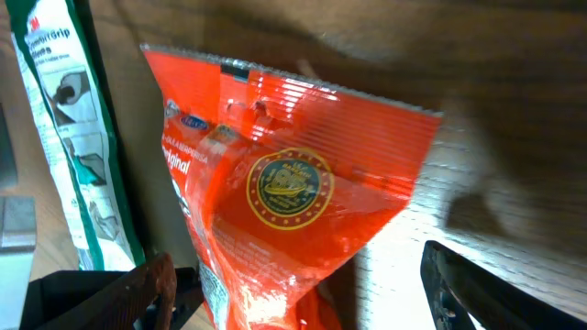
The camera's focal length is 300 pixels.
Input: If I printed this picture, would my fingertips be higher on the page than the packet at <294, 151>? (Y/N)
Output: N
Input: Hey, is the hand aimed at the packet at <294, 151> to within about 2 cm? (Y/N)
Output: N
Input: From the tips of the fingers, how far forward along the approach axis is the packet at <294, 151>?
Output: 0.025 m
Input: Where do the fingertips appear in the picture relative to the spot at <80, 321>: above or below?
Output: above
